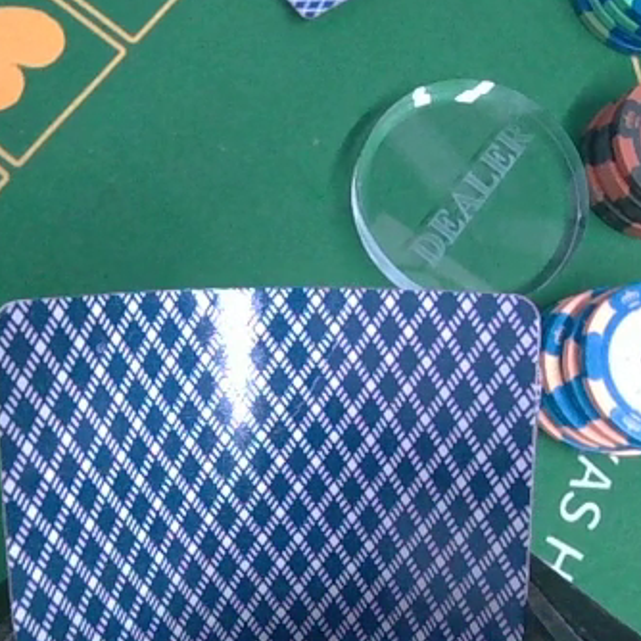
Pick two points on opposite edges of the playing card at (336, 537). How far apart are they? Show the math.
Physical span ≈ 5.2 cm
Opposite edges: (8, 537), (528, 537)
Apparent span = 528 - 8 = 520 px
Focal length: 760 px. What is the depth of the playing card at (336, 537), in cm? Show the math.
Depth = focal length × physical span / apparent span = 760 × 5.2 / 520 = 7.6 cm
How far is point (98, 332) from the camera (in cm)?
7.0
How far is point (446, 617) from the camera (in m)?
0.077
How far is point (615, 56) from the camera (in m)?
0.211
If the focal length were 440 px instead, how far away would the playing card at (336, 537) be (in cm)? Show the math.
Depth = focal length × physical span / apparent span = 440 × 5.2 / 520 = 4.4 cm
